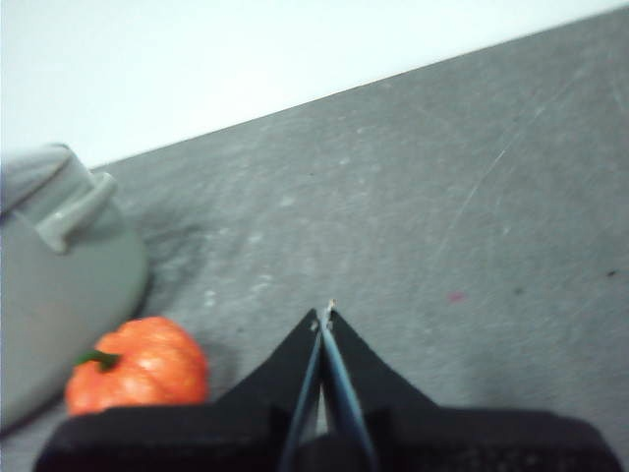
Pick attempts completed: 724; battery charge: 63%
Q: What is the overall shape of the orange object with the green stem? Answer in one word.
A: Round
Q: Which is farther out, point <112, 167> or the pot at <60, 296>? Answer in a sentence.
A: I'd go with point <112, 167>.
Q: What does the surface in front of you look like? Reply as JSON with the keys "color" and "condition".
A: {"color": "dark grey", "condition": "scratched and speckled"}
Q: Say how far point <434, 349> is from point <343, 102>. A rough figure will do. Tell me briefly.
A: Close to 51 cm.
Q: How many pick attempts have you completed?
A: I have completed 724 pick attempts.
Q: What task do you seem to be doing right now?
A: It isn't certain, but I may be about to pick up the orange vegetable-like object beside the grey container, as my gripper is empty.
